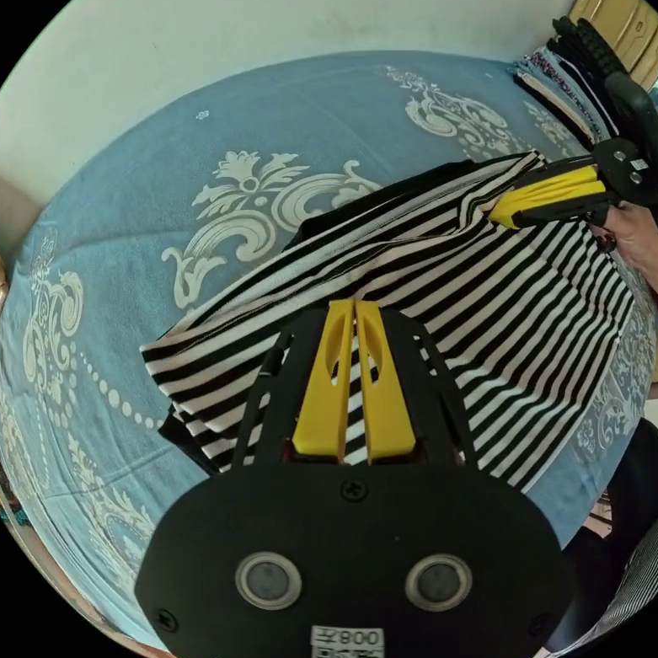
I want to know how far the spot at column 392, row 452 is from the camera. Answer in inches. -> 2.5 in.
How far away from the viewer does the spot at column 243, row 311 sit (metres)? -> 0.196 m.
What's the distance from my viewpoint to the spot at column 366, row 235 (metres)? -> 0.210 m.
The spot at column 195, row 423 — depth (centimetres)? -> 16.2 cm.
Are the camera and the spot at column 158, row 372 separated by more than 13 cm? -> Yes.
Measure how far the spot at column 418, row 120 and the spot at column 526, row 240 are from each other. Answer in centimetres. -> 24.7 cm.
